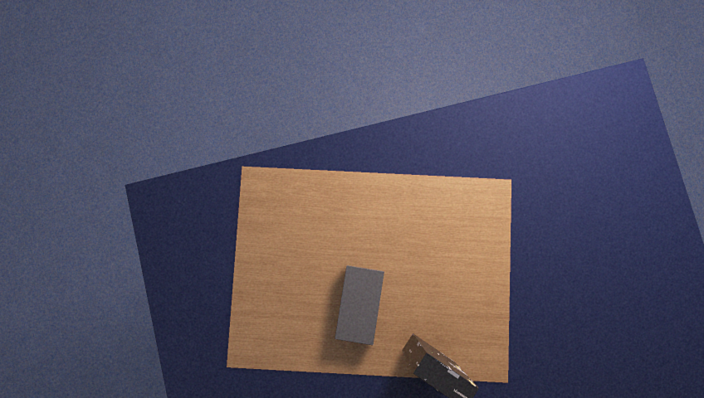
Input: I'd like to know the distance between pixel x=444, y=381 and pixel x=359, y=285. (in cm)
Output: 26.3
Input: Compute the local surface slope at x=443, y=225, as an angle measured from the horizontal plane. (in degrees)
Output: 0
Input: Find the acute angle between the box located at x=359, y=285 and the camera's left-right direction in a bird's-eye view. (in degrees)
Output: 81
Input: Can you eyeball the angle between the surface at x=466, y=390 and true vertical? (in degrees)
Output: 90
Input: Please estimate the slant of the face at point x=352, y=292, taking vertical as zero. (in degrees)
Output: 90
